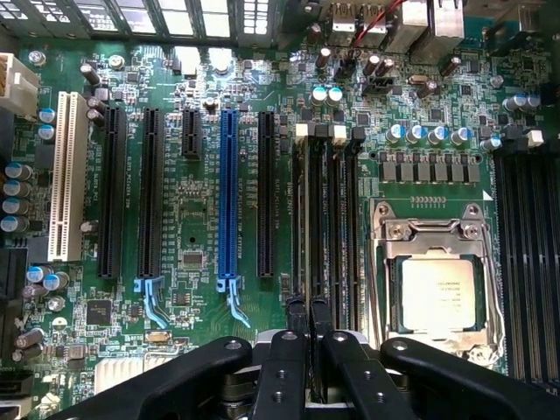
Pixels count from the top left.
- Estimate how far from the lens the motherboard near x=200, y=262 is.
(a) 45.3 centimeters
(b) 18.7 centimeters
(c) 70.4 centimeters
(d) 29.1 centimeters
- (b) 18.7 centimeters
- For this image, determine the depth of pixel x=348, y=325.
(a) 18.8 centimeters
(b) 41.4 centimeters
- (a) 18.8 centimeters
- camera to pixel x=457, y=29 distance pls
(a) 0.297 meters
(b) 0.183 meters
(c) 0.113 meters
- (b) 0.183 meters
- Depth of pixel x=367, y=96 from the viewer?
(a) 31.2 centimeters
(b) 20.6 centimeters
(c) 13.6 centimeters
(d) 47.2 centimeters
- (b) 20.6 centimeters
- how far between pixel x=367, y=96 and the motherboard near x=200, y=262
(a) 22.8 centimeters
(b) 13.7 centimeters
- (b) 13.7 centimeters
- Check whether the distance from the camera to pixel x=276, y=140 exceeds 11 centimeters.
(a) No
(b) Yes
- (b) Yes
